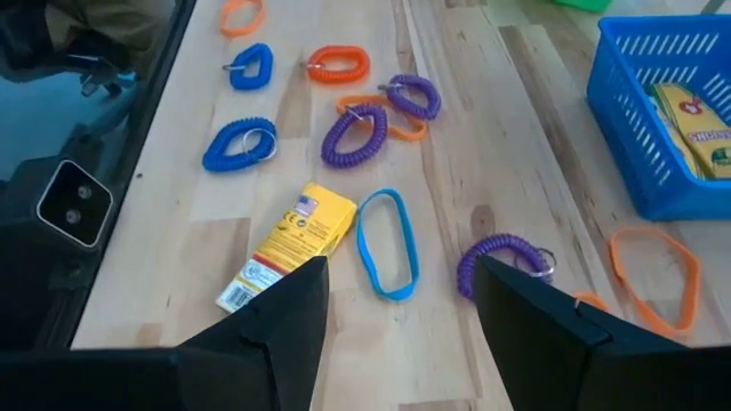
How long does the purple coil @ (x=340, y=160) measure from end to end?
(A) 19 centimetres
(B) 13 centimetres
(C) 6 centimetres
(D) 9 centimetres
C
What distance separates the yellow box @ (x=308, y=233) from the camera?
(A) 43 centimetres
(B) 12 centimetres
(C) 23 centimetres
C
